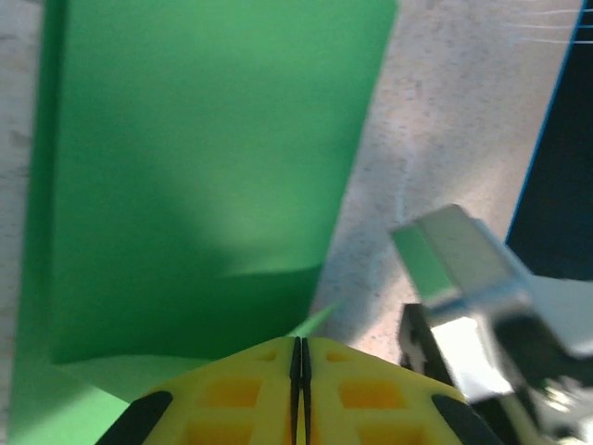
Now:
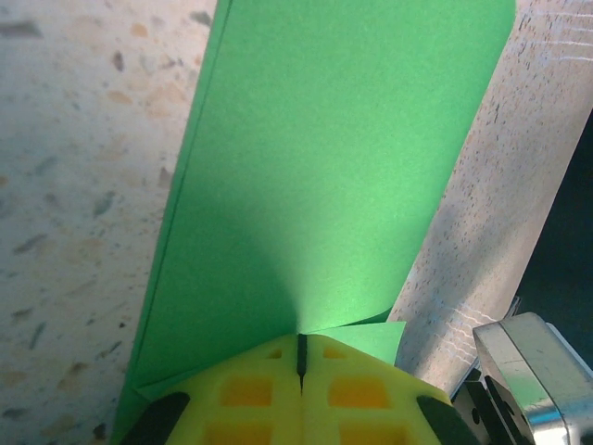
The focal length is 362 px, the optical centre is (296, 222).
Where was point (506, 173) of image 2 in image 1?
[448, 149]
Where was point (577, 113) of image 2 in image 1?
[533, 92]
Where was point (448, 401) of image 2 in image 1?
on the gripper
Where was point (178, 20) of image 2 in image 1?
out of view
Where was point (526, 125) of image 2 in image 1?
[464, 102]
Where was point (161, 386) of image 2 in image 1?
on the gripper
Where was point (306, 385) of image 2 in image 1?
on the gripper
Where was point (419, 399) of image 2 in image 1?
on the gripper
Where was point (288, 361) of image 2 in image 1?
on the gripper
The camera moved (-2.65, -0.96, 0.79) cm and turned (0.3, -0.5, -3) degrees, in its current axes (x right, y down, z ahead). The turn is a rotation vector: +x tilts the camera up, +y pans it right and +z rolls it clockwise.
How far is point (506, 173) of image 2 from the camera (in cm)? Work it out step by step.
Same point in image 1: (448, 149)
Lens distortion: small
Without the rotation = (448, 149) rotated by (-0.3, 0.5, 3) degrees = (455, 159)
Shift in x = 455 - 506 = -51 px
Pixels from centre = 455 - 296 = 159 px
Depth = (focal length * move right - pixels from centre * move ahead) / shift = (362 * (-2.65) - 159 * 0.79) / (-51) = (-959.3 - 125.61) / (-51) = -1084.91 / (-51) = 21.3 cm
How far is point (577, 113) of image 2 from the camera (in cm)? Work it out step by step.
Same point in image 1: (533, 92)
Lens distortion: small
Without the rotation = (533, 92) rotated by (-0.3, 0.5, 3) degrees = (544, 106)
Shift in x = 544 - 577 = -33 px
Pixels from centre = 544 - 296 = 248 px
Depth = (focal length * move right - pixels from centre * move ahead) / shift = (362 * (-2.65) - 248 * 0.79) / (-33) = (-959.3 - 195.92) / (-33) = -1155.22 / (-33) = 35.0 cm
